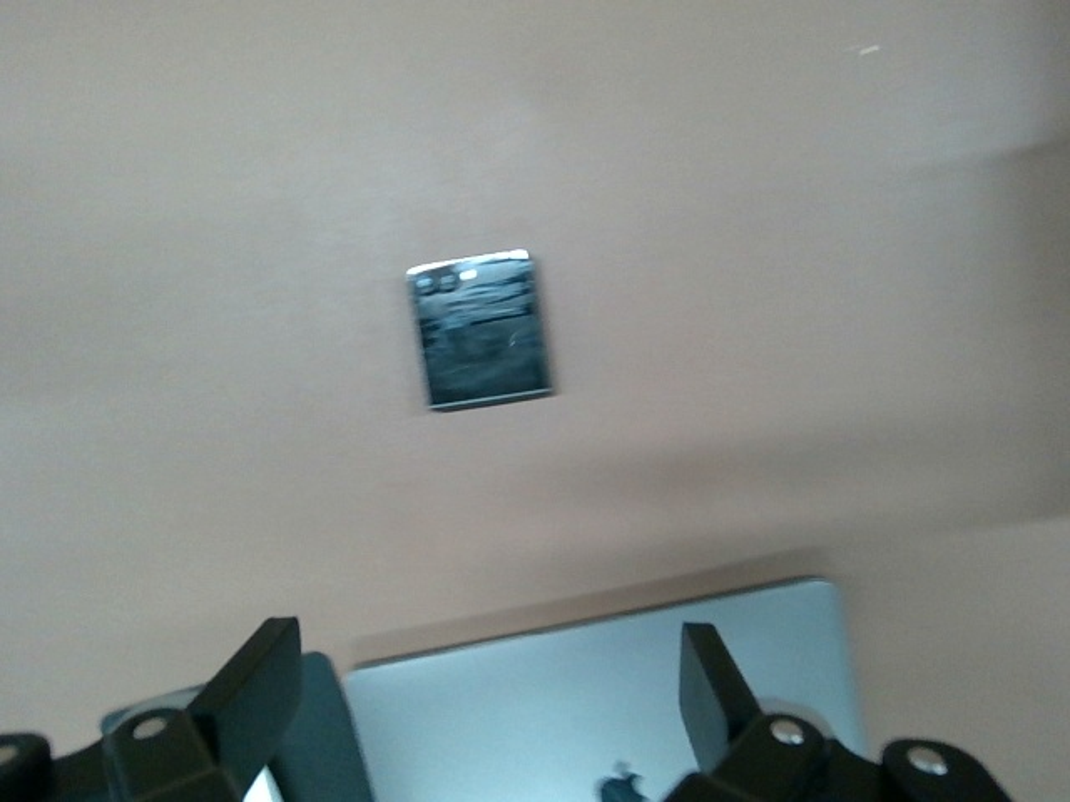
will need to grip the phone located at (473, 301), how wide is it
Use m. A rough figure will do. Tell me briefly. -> 0.07m wide.
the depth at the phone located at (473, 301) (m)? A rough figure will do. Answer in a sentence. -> I'd say 0.38m.
